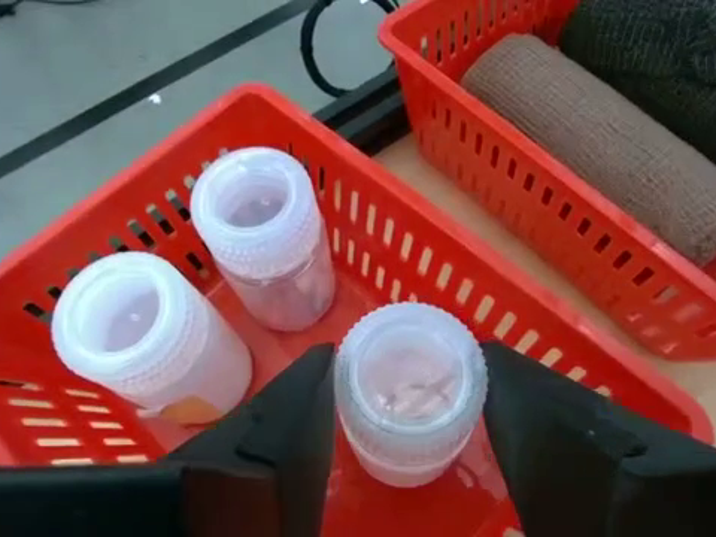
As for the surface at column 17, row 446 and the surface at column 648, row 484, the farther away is the surface at column 17, row 446.
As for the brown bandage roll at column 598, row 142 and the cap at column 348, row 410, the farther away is the brown bandage roll.
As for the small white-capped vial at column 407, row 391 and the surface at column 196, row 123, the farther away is the surface at column 196, row 123.
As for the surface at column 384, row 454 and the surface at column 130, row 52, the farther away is the surface at column 130, row 52.
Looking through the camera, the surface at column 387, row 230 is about 14.2 centimeters away.
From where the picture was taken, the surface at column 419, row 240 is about 13.3 centimeters away.
